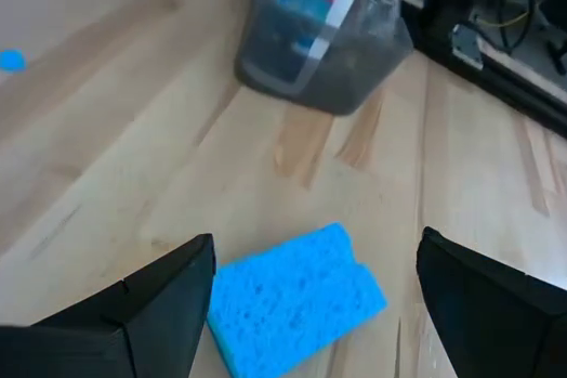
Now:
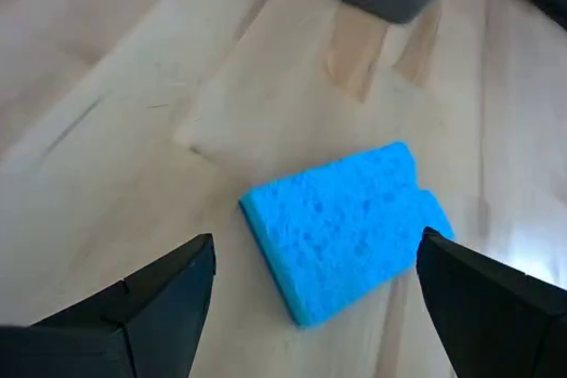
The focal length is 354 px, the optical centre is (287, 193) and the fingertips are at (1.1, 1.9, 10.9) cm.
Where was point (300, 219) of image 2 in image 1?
[241, 299]
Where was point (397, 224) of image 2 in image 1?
[332, 297]
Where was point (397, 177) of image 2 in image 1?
[333, 255]
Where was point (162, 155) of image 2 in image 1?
[128, 249]
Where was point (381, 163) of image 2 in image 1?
[317, 243]
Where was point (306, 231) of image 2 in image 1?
[246, 310]
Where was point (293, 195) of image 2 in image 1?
[236, 279]
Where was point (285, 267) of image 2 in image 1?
[226, 344]
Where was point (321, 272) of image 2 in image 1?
[259, 346]
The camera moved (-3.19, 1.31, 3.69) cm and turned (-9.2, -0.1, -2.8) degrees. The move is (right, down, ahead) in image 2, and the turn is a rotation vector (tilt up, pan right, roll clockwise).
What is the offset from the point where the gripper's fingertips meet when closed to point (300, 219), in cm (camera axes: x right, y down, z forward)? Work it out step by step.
In image 1: (241, 299)
Lens distortion: small
With the camera's turn undone = (241, 299) rotated by (9.2, 0.1, 2.8) degrees = (240, 237)
Parallax in x = 240 - 300 = -60 px
Pixels from centre = 240 - 287 = -47 px
Depth = (focal length * move right - pixels from centre * move ahead) / parallax = (354 * (-3.19) - (-47) * 3.69) / (-60) = (-1129.26 - (-173.43)) / (-60) = -955.83 / (-60) = 15.9 cm
Right of the camera = (x - centre x) * depth / focal length = (300 - 287) * 15.9 / 354 = 0.6 cm
Down from the camera = (y - centre y) * depth / focal length = (219 - 193) * 15.9 / 354 = 1.2 cm
From the fingertips = (right, down, depth) - fingertips = (0.6, 1.2, 15.9) - (1.1, 1.9, 10.9) = (-0.5, -0.7, 5.0) cm
If I closed now, would that point be between the fingertips? no
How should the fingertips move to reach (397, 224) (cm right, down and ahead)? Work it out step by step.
In image 1: (332, 297)
Lens distortion: small
With the camera's turn undone = (332, 297) rotated by (9.2, 0.1, 2.8) degrees = (328, 240)
Parallax in x = 328 - 397 = -69 px
Pixels from centre = 328 - 287 = 41 px
Depth = (focal length * move right - pixels from centre * move ahead) / parallax = (354 * (-3.19) - 41 * 3.69) / (-69) = (-1129.26 - 151.29) / (-69) = -1280.55 / (-69) = 18.6 cm
Right of the camera = (x - centre x) * depth / focal length = (397 - 287) * 18.6 / 354 = 5.8 cm
Down from the camera = (y - centre y) * depth / focal length = (224 - 193) * 18.6 / 354 = 1.6 cm
From the fingertips = (right, down, depth) - fingertips = (5.8, 1.6, 18.6) - (1.1, 1.9, 10.9) = (4.7, -0.3, 7.7) cm
If I closed now, would that point be between the fingertips? no
